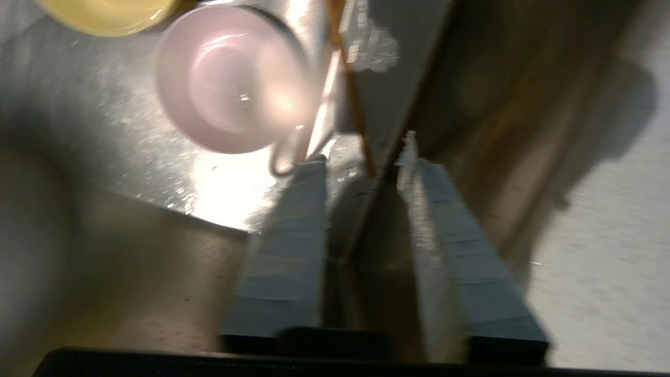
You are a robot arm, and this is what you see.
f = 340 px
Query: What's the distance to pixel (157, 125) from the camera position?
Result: roughly 33.1 cm
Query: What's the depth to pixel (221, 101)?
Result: roughly 32.6 cm
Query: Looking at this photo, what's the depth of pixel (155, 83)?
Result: roughly 31.0 cm
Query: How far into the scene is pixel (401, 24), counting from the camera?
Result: roughly 31.1 cm
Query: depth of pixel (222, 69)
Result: roughly 31.8 cm
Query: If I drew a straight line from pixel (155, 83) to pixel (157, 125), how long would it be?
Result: roughly 4.1 cm
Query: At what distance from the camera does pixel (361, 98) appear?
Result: roughly 33.0 cm
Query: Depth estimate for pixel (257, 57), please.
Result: roughly 31.5 cm
